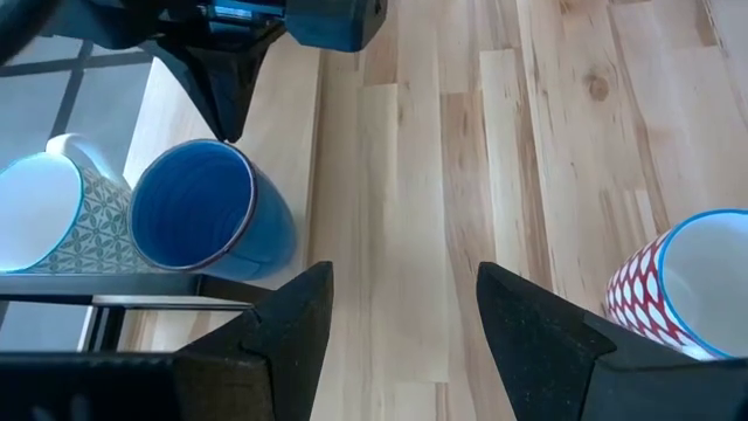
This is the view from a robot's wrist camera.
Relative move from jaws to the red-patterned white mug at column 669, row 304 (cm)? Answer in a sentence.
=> The displacement from the fingertips to the red-patterned white mug at column 669, row 304 in the end-effector frame is 15 cm right, 6 cm down and 8 cm forward.
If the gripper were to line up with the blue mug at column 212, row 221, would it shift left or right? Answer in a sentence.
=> Measured against the claw, the blue mug at column 212, row 221 lies left.
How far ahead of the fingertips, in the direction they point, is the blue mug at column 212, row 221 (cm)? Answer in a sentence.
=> Along the tool axis, the blue mug at column 212, row 221 sits beyond the tool tip by 17 cm.
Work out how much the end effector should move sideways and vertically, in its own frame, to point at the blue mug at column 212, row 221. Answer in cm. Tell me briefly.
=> Shift 14 cm left and 5 cm down.
